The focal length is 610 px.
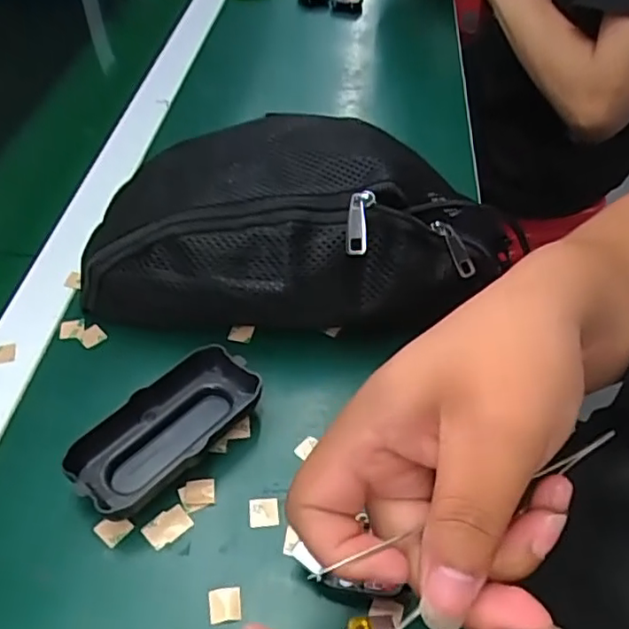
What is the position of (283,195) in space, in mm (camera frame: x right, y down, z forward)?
(-19, -73, 369)

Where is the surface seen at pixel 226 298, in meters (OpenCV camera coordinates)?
(-0.055, -0.010, 0.377)

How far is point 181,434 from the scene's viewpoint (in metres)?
0.356

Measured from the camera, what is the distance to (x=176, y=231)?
1.193ft

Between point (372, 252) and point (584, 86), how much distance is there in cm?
42.2

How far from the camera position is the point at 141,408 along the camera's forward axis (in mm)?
355

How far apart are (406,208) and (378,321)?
0.239ft

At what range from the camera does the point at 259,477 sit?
13.46 inches

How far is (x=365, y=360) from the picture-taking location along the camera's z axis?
0.401 metres

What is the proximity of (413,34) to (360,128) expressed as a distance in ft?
1.479

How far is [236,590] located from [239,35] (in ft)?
2.219

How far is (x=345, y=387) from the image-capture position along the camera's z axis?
388 mm

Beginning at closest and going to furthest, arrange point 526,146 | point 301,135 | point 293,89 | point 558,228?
1. point 301,135
2. point 293,89
3. point 526,146
4. point 558,228

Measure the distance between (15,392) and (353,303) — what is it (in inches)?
8.48

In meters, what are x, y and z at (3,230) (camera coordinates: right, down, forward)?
(-0.704, -0.189, 1.369)

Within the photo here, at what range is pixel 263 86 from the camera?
78.5 centimetres

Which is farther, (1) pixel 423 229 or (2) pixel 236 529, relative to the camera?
(1) pixel 423 229

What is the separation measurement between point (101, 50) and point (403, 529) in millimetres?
1624

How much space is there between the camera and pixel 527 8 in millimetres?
713

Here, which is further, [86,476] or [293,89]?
[293,89]

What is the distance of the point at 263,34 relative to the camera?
0.764 metres

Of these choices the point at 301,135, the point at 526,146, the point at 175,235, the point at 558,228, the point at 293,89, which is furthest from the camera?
the point at 558,228

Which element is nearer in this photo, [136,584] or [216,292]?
[136,584]
